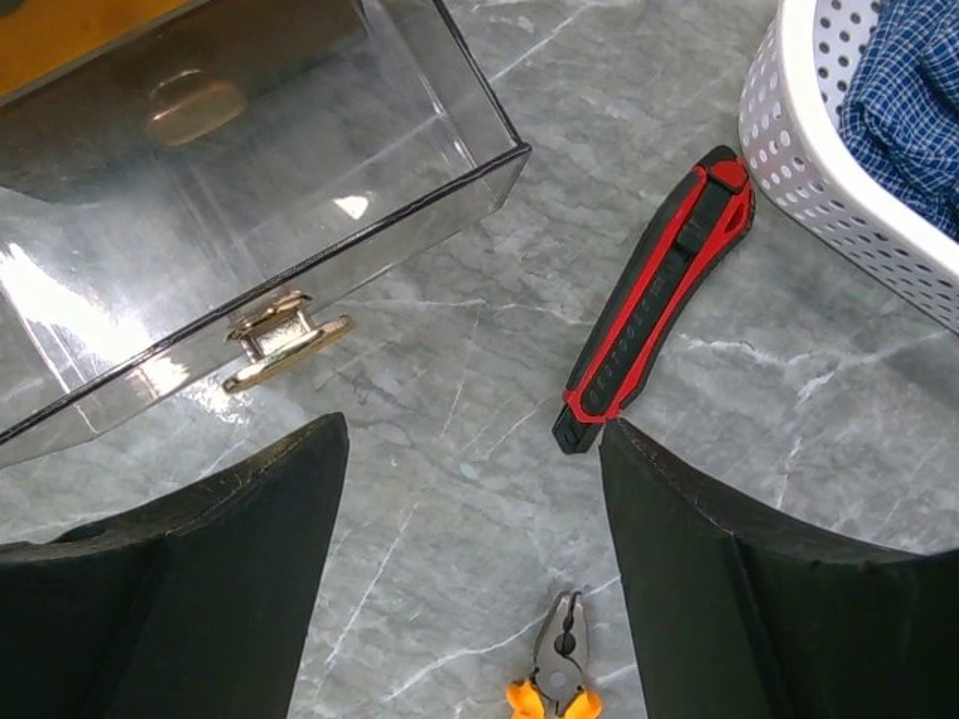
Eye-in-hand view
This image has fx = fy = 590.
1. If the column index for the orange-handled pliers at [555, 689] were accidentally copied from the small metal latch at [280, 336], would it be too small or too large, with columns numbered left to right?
too small
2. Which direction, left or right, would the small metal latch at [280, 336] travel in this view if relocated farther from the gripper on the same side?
left
